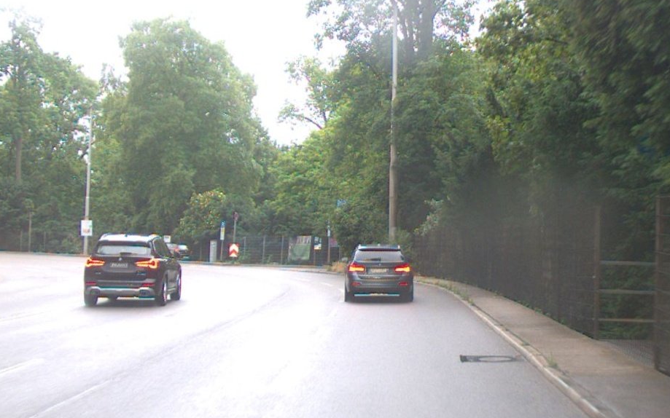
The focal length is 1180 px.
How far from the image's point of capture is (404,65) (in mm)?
56676

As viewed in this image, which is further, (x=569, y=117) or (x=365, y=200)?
(x=365, y=200)

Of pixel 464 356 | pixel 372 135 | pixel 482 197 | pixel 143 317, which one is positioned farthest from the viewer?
pixel 372 135

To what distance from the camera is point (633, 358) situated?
14187 millimetres

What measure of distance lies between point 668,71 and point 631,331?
26.7 ft

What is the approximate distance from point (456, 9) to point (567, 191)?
34.1m

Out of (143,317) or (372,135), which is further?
(372,135)

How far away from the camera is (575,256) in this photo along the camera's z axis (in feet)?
63.2

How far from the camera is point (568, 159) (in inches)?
751

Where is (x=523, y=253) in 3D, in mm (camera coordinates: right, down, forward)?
(4396, 974, 27242)

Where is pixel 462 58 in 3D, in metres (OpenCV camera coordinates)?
(6.03, -6.78, 55.47)

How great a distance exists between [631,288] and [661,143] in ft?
21.5

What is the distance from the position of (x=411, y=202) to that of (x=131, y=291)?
1183 inches

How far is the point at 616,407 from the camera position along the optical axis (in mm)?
10138

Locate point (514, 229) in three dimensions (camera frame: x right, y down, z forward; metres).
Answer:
(4.47, 0.48, 29.19)

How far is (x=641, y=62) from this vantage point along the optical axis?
36.7ft

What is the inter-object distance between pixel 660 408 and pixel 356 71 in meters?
54.8

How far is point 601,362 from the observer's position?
45.2 feet

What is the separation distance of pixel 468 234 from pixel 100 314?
18.6 m

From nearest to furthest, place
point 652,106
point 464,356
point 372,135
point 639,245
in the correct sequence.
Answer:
point 652,106
point 464,356
point 639,245
point 372,135

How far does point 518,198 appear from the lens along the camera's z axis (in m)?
32.2

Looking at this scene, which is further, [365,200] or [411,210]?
[365,200]

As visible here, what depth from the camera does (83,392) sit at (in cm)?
1210
